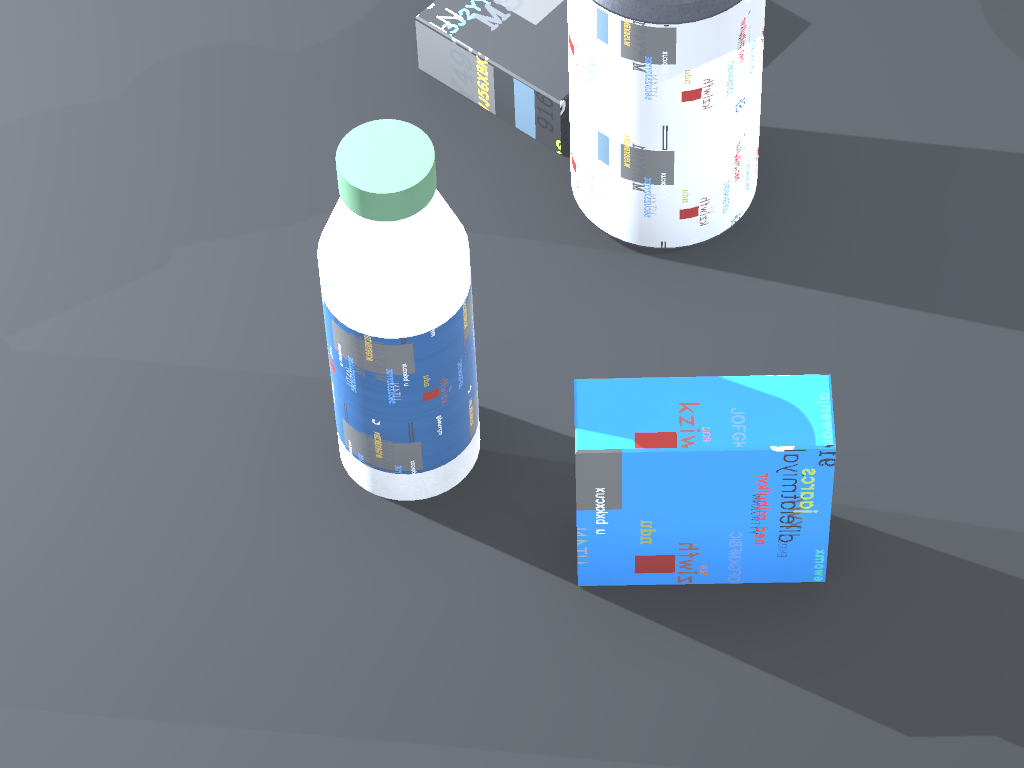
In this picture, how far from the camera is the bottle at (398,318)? 104.4 cm.
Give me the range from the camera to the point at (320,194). 120.4 cm.
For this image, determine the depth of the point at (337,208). 103.9 cm.
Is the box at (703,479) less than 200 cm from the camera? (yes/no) Yes.
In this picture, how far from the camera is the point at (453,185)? 120.5 cm.
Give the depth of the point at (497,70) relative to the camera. 120.3 cm.
